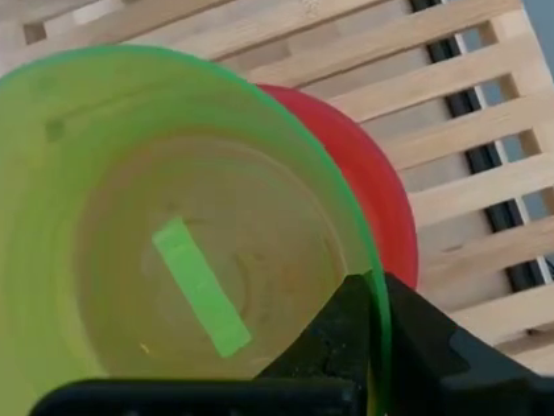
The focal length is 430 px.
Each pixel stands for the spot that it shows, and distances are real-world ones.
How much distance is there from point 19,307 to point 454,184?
0.553 feet

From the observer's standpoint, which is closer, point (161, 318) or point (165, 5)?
point (161, 318)

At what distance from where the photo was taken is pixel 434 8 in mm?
194

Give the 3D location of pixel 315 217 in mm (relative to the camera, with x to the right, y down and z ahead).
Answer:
(13, 3, 134)

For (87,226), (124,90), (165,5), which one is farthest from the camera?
(165,5)

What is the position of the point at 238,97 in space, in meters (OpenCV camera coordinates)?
(-0.010, -0.029, 0.115)

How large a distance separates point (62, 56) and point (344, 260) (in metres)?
0.094

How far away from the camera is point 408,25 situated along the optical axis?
195mm

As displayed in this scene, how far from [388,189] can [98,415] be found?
0.111 meters

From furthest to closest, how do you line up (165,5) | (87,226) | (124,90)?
(165,5)
(87,226)
(124,90)

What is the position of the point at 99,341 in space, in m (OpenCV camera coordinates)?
(-0.059, 0.045, 0.150)

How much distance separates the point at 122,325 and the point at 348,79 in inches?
5.76

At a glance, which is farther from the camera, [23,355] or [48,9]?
[48,9]

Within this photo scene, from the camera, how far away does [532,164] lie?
0.577ft

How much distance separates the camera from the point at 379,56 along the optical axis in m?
0.197

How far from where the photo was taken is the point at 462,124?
18.5 centimetres

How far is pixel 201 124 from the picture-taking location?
5.23 inches

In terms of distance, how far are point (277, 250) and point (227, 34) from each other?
12.5 centimetres

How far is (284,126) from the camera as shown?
0.370 ft

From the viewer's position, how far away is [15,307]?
0.139 m

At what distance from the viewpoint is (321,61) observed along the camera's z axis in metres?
0.203

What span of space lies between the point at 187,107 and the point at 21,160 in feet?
0.164

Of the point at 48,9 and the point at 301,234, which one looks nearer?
the point at 301,234
